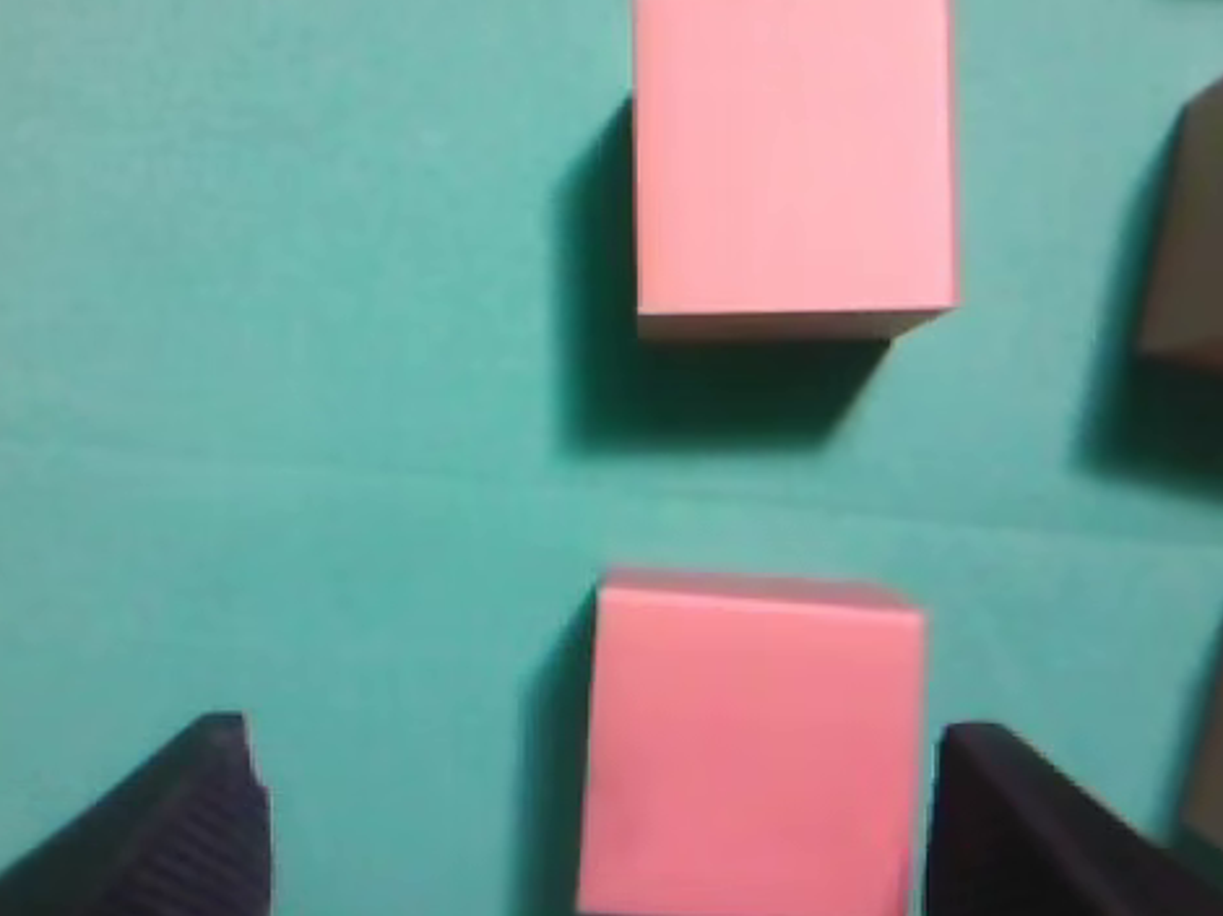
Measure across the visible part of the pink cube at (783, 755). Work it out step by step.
Real span: about 3.0 cm
Opposite edges: (591, 741), (918, 766)
Span in pixels = sqrt((918 - 591)^2 + (766 - 741)^2) = 328 px
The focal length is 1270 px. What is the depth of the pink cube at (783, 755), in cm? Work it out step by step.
Distance = focal length * real span / span in pixels = 1270 * 3.0 / 328 = 11.6 cm
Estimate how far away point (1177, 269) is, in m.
0.140
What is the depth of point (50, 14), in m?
0.156
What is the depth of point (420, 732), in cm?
15.1
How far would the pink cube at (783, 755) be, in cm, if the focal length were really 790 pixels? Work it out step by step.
Distance = focal length * real span / span in pixels = 790 * 3.0 / 328 = 7.2 cm
